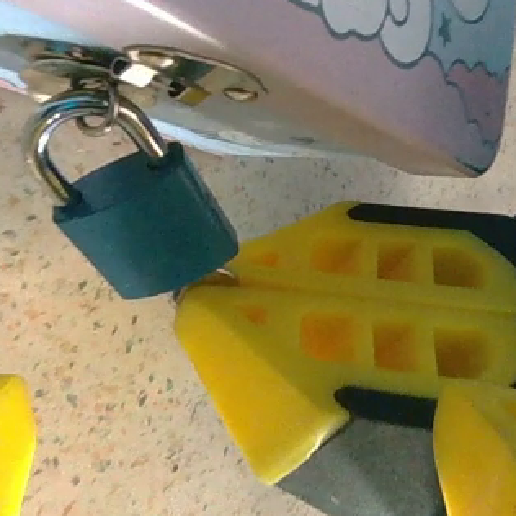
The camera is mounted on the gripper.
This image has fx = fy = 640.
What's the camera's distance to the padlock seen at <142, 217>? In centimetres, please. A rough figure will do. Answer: Roughly 10 cm.
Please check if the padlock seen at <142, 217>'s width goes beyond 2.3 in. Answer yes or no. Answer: no
